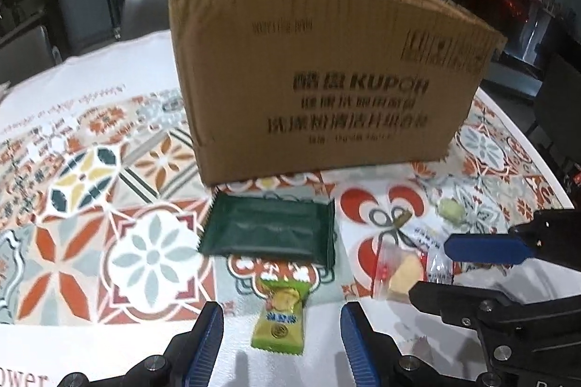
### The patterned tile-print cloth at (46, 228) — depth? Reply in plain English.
In camera coordinates, the patterned tile-print cloth at (46, 228) has a depth of 20.0 cm.

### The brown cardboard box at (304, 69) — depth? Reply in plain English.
In camera coordinates, the brown cardboard box at (304, 69) has a depth of 15.1 cm.

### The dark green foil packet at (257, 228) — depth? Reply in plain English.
In camera coordinates, the dark green foil packet at (257, 228) has a depth of 19.7 cm.

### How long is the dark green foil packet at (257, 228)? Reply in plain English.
Tip to tip, the dark green foil packet at (257, 228) measures about 8.9 cm.

